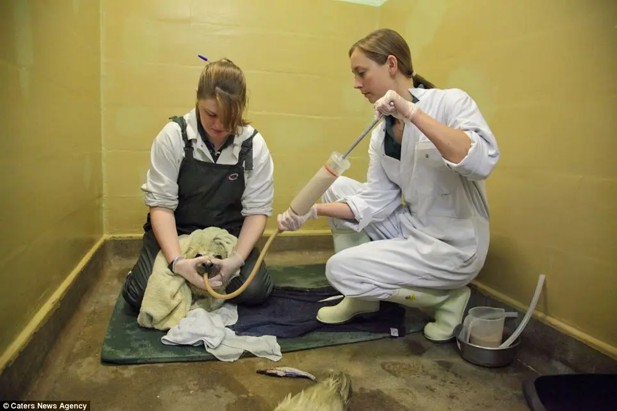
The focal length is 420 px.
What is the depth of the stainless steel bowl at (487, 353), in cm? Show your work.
Edge pixels: (454, 333), (519, 348)
True size ≈ 21.8 cm
Apparent size = √((519 - 454)² + (348 - 333)²) = 67 px
Distance from the camera = focal length · true size / apparent size = 420 · 21.8 / 67 = 136.7 cm
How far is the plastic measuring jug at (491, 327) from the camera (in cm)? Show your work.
Edge pixels: (465, 316), (517, 316)
True size ≈ 17.6 cm
Apparent size = 517 - 465 = 52 px
Distance from the camera = focal length · true size / apparent size = 420 · 17.6 / 52 = 142.2 cm
